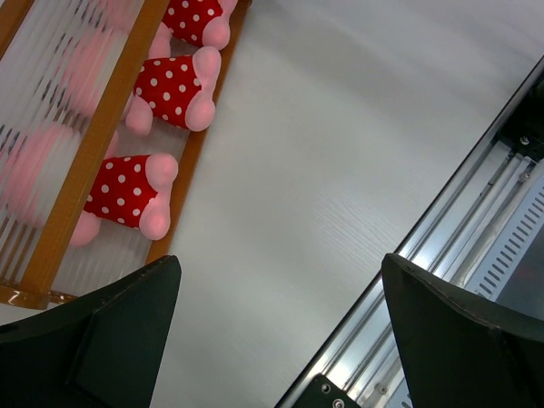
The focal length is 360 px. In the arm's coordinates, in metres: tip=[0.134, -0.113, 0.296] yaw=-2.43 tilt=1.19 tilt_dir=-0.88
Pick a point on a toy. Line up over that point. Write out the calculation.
Toy: pixel (196, 22)
Going straight down, the gripper lands at: (271, 311)
Error right in the image ≈ -0.100 m
Error up in the image ≈ 0.359 m
Image right, in the arm's axes = (cos(yaw), sin(yaw)) = (cos(-2.43), sin(-2.43)) = (-0.757, -0.653)
Image up, in the arm's axes = (-sin(yaw), cos(yaw)) = (0.653, -0.757)
Move = error right × image right + error up × image up = -0.100 × (-0.757, -0.653) + 0.359 × (0.653, -0.757) = (0.310, -0.206) m
New position = tip + move = (0.134, -0.113) + (0.310, -0.206) = (0.444, -0.319) m
Length of the move = √(0.310² + (-0.206)²) = 0.372 m
Already lined up (within 0.02 m)? 0.372 ≥ 0.02, so no
